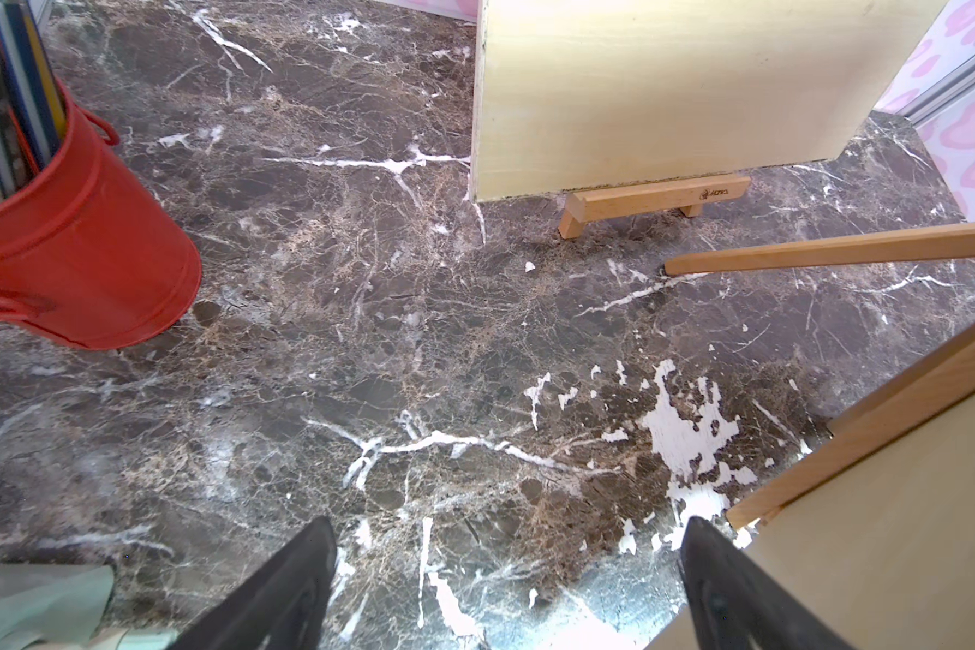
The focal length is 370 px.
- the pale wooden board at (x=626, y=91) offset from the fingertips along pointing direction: 23.4 cm
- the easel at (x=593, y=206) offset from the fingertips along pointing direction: 24.2 cm
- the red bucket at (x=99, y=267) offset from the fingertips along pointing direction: 11.0 cm
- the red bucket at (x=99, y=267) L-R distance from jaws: left 20.0 cm
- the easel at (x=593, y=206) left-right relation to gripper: right
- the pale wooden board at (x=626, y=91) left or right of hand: right
